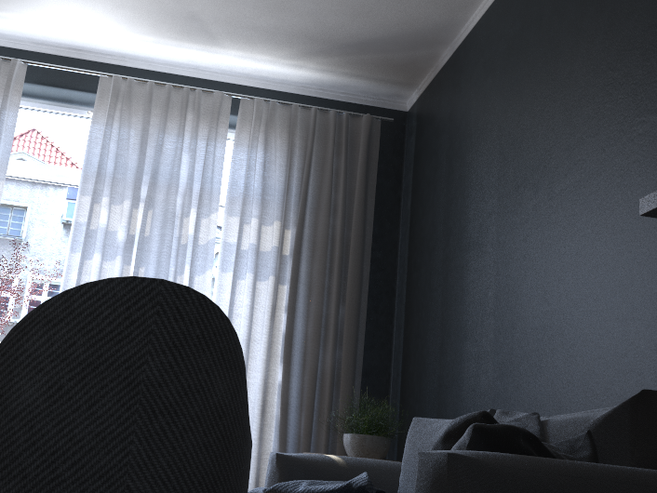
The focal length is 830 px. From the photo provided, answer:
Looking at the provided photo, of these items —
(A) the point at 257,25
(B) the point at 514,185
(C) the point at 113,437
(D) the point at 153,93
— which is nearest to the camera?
(C) the point at 113,437

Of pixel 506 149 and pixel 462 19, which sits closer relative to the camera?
pixel 506 149

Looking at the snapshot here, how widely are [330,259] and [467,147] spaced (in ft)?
3.87

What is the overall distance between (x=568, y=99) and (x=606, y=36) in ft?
1.02

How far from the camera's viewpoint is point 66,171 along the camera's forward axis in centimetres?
526

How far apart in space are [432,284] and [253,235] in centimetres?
114

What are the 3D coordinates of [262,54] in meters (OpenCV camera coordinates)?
(-0.41, -1.21, 5.15)

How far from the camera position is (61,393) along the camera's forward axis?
1327 millimetres

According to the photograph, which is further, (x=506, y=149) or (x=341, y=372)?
(x=341, y=372)

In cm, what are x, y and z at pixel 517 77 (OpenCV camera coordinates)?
(88, -78, 386)

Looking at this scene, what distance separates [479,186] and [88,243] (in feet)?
7.42

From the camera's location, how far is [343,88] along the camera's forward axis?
5536mm

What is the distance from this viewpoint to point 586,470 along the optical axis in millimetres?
1762

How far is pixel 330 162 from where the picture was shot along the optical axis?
17.2 ft

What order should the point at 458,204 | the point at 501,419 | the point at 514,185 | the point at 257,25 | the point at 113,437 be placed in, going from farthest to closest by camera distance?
the point at 257,25, the point at 458,204, the point at 514,185, the point at 501,419, the point at 113,437

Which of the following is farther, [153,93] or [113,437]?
[153,93]

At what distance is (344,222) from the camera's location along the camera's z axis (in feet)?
16.9

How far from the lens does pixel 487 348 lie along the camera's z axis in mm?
3799

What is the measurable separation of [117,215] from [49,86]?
1.04 meters

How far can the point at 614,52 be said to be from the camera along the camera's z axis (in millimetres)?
3019

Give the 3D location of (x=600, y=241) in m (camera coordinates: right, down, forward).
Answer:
(0.95, -0.02, 2.94)

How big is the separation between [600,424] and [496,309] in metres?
1.64

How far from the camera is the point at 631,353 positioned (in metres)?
2.67
